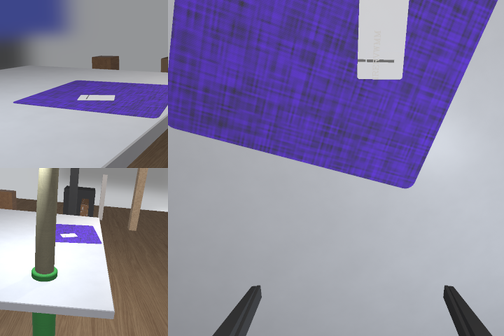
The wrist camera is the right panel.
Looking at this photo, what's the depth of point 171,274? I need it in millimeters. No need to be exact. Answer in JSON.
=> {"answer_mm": 458}
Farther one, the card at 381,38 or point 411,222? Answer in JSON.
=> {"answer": "point 411,222"}
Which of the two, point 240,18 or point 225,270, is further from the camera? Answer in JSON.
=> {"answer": "point 225,270"}
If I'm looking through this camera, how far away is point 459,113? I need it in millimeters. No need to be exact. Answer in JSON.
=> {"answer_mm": 377}
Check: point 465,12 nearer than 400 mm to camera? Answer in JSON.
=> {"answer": true}
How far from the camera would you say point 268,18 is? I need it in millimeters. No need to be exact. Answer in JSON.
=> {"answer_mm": 325}
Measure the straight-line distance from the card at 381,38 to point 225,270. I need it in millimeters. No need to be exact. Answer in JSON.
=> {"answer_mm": 389}
